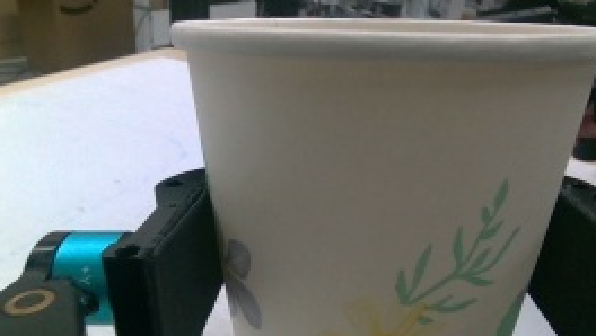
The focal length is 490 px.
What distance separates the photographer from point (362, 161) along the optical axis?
0.214 feet

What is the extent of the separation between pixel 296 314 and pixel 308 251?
13mm

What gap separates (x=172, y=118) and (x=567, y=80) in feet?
1.312

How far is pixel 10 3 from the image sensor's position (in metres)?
2.582

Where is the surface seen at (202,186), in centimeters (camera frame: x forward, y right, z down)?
(9.5, -1.8, 0.4)

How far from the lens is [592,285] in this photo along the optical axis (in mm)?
74

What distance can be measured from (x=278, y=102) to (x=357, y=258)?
1.00 inches

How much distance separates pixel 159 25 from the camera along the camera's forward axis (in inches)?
86.48

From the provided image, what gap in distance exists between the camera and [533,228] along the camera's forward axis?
0.251 feet

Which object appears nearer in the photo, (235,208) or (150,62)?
(235,208)

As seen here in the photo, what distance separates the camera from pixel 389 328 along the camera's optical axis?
0.076 meters

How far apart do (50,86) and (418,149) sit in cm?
48.7

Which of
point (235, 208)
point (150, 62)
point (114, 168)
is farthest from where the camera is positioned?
point (150, 62)

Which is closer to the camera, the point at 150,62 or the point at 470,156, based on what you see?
the point at 470,156

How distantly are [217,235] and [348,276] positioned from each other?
29 mm

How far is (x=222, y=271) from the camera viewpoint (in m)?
0.095

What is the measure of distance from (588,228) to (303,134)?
5.1 centimetres

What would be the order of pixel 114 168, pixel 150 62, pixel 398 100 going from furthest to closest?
pixel 150 62
pixel 114 168
pixel 398 100

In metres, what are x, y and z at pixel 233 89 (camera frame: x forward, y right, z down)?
(0.071, -0.009, -0.011)

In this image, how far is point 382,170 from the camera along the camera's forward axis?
0.214 ft

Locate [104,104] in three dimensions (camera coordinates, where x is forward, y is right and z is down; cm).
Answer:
(44.9, -17.0, -5.5)

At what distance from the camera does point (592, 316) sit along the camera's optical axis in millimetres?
74

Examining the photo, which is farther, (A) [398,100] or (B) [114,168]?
(B) [114,168]
